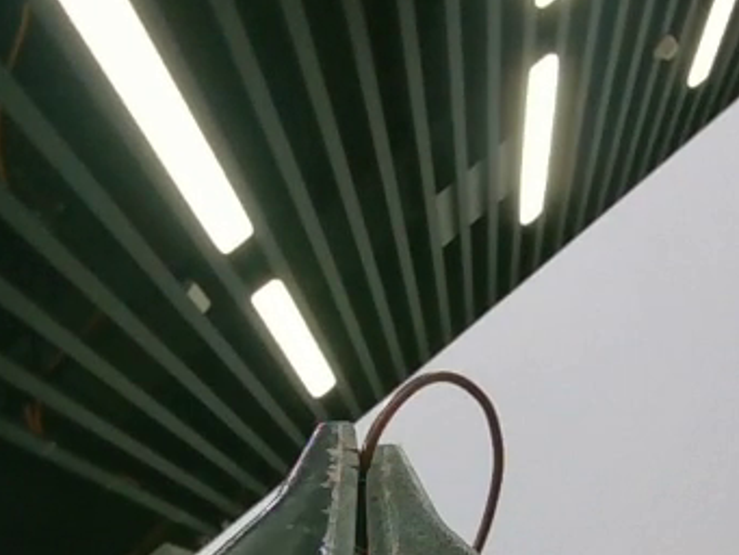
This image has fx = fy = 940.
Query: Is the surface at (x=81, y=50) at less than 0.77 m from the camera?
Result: nope
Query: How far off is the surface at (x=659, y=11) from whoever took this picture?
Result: 2.85 m
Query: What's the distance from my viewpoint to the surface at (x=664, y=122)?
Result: 3.36 m
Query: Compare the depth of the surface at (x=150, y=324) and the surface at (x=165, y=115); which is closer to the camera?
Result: the surface at (x=165, y=115)
